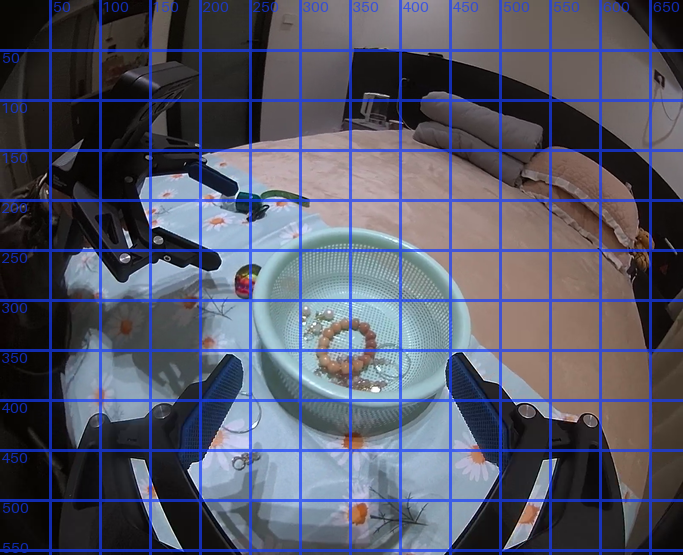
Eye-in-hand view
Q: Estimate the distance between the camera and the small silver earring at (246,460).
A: 7.2 in.
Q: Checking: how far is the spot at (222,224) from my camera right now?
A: 16.4 in.
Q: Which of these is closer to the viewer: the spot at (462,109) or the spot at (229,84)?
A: The spot at (462,109).
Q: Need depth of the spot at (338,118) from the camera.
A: 79.8 in.
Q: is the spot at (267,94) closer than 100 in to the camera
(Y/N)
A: Y.
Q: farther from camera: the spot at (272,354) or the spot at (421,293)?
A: The spot at (421,293).
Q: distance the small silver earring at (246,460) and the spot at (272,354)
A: 4.2 in.
